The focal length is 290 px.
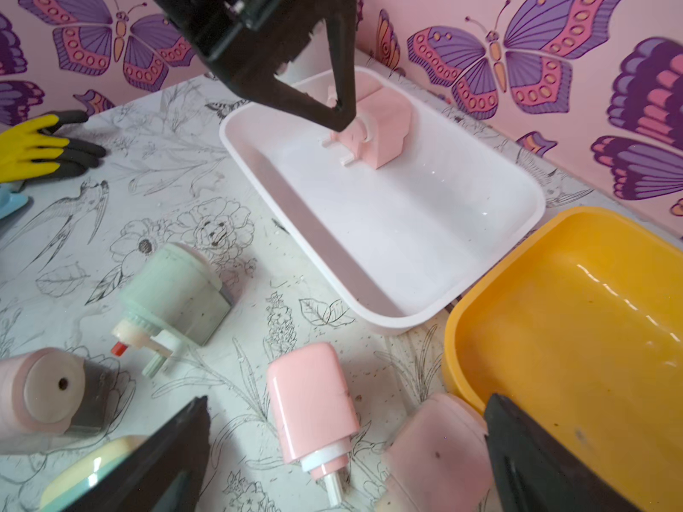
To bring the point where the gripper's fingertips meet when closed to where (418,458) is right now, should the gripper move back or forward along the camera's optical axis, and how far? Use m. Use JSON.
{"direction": "forward", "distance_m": 0.080}

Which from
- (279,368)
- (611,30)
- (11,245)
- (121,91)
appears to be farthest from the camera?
(121,91)

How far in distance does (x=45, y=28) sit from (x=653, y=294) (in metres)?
0.90

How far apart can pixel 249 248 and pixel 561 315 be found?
1.180 ft

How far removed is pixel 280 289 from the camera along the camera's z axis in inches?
13.02

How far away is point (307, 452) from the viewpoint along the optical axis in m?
0.19

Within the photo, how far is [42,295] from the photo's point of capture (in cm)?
33.6

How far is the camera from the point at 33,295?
13.24 inches

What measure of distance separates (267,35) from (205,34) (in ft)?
0.07

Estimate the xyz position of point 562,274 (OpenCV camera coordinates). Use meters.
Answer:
(0.250, 0.019, 0.320)

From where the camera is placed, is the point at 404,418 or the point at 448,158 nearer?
the point at 404,418

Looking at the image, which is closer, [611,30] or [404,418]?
[404,418]

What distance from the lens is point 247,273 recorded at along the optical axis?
1.127 ft

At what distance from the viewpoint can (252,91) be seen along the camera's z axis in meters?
0.12

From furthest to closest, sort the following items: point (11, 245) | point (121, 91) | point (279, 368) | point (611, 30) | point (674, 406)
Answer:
point (121, 91) → point (11, 245) → point (611, 30) → point (674, 406) → point (279, 368)

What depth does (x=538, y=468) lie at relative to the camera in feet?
0.24

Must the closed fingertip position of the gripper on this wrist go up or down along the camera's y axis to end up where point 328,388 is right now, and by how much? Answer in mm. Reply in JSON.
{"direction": "down", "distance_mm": 37}

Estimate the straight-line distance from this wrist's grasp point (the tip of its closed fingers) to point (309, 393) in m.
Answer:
0.12

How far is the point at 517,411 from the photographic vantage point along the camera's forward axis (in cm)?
8.4

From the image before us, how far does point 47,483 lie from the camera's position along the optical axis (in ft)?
0.81

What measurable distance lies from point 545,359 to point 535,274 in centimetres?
8.6

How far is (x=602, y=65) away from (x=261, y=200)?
0.47m

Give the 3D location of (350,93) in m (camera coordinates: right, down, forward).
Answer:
(0.004, -0.076, 0.144)

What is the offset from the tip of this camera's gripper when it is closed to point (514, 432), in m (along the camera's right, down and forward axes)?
(0.046, -0.002, -0.014)

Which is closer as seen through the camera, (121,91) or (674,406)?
(674,406)

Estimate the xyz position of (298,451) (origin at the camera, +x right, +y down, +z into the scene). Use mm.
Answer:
(-28, 118, 189)

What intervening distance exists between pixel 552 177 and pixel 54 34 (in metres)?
0.82
